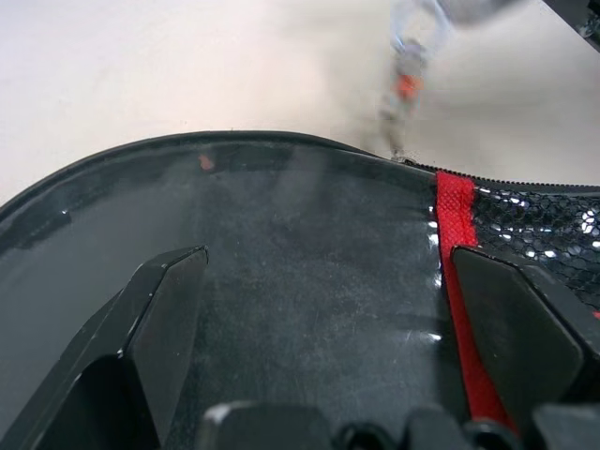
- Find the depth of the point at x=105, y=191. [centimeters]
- It's roughly 12.1 cm from the lens.
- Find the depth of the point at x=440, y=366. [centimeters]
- It's roughly 9.3 cm from the lens.
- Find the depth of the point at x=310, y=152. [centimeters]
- It's roughly 12.3 cm from the lens.
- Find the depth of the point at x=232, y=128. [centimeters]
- It's roughly 16.3 cm from the lens.
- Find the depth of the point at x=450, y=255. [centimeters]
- It's roughly 10.7 cm from the lens.
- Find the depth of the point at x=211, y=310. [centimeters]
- It's roughly 10.2 cm from the lens.
